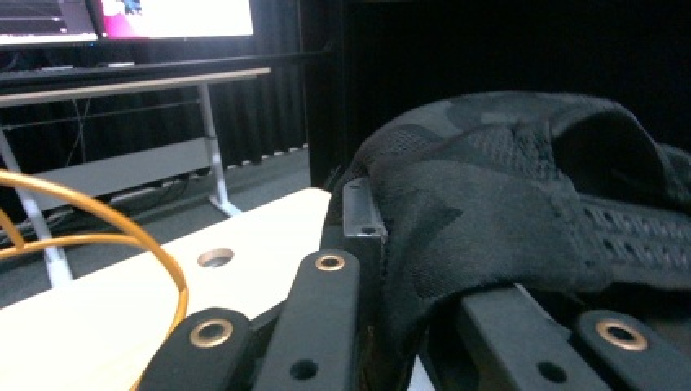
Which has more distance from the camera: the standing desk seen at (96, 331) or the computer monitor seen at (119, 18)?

The computer monitor

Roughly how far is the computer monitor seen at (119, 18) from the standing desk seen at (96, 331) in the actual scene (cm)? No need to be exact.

Around 141cm

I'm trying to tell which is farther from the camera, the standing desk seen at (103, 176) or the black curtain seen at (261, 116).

The black curtain

